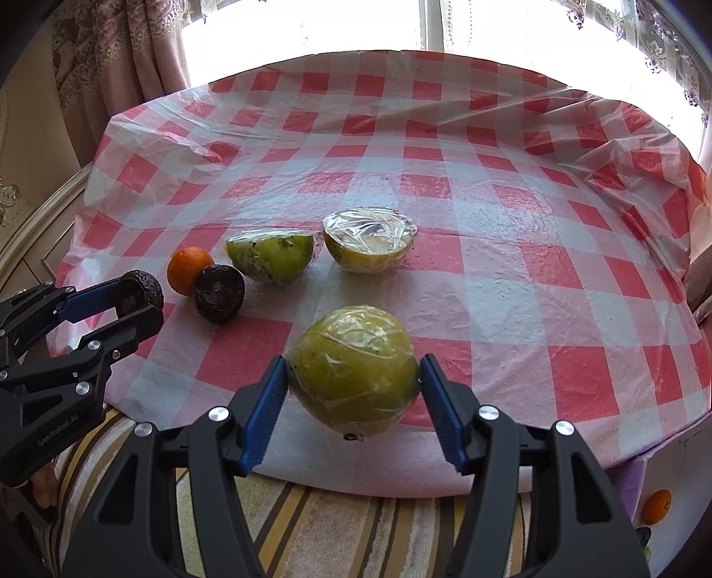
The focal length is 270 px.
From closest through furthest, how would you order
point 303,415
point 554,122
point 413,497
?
1. point 413,497
2. point 303,415
3. point 554,122

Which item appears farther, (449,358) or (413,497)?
(449,358)

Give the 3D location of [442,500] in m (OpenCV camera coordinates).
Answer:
(0.045, 0.106, 0.106)

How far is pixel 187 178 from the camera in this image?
0.360 metres

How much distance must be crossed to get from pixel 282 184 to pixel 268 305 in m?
0.193

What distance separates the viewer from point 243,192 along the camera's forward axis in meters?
0.314

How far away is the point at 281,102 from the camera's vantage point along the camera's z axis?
44.4cm

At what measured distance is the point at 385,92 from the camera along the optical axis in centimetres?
42.8

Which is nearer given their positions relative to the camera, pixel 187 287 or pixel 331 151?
pixel 187 287

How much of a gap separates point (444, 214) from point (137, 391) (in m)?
0.303

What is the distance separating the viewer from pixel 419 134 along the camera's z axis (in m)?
0.418

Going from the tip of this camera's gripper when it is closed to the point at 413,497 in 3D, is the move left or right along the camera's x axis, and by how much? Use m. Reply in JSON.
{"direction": "right", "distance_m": 0.028}

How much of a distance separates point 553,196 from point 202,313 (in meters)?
0.404

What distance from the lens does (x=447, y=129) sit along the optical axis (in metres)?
0.417

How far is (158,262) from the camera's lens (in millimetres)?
241

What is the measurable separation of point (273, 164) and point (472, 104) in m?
0.383

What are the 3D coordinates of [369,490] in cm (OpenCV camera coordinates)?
(0.7, 9.6, 10.8)

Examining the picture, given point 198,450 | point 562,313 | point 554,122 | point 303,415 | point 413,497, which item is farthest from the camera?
point 554,122

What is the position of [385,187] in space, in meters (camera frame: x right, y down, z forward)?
(0.034, -0.116, 0.286)

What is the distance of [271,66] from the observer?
42.7 centimetres

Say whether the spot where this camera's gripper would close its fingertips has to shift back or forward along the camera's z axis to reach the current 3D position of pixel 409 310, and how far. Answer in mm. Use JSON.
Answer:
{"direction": "forward", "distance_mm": 47}

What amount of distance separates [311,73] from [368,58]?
12.1 centimetres

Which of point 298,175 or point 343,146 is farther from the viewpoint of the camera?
point 343,146

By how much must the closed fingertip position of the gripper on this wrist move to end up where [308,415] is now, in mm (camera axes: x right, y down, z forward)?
(-26, 30, 7)

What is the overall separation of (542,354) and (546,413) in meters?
0.040

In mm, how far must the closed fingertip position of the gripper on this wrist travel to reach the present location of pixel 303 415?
42

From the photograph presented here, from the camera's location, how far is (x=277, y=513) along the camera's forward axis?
94 millimetres
